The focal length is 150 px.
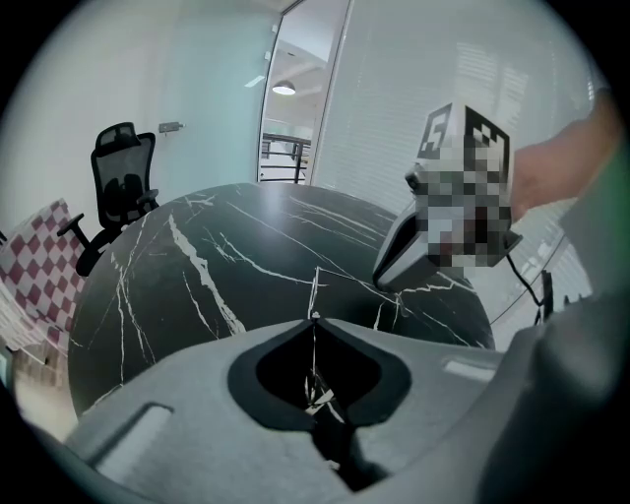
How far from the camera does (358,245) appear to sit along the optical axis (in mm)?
294

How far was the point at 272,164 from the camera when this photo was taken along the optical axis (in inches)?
74.31

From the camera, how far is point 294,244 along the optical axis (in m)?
0.259

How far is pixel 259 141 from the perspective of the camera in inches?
51.71

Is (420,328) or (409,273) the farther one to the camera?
(420,328)

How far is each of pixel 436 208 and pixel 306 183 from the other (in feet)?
2.888

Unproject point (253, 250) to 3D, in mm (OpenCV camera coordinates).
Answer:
(-96, 4, 227)

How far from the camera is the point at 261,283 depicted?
0.182 m

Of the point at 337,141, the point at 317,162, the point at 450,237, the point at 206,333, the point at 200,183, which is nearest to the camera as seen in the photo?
the point at 450,237

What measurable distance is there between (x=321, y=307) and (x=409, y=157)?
620mm

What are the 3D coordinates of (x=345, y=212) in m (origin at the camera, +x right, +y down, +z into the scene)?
(0.092, -0.106, 0.428)

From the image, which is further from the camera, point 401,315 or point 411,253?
point 401,315

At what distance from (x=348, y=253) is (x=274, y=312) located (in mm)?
167

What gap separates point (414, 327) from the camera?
16.2cm

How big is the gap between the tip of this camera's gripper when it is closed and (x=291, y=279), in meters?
0.095

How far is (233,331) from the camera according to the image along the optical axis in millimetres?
127

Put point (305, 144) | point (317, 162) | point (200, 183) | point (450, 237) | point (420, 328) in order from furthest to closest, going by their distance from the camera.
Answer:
point (305, 144) > point (200, 183) > point (317, 162) > point (420, 328) > point (450, 237)

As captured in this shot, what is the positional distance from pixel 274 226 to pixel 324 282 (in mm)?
160

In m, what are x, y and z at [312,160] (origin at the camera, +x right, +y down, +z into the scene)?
(-0.009, -0.512, 0.802)

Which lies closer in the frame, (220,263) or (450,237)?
(450,237)

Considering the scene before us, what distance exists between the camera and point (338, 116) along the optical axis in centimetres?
60.1

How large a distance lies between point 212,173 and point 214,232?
1.436 metres

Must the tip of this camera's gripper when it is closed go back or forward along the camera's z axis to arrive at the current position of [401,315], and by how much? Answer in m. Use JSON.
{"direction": "forward", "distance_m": 0.066}

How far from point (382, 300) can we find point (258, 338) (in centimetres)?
17.5

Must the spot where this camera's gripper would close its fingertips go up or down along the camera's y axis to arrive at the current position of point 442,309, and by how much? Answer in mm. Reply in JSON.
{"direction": "down", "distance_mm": 49}

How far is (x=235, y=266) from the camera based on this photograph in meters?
0.194

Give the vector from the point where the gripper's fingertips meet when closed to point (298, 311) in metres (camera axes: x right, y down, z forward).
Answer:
(-0.025, 0.019, 0.050)
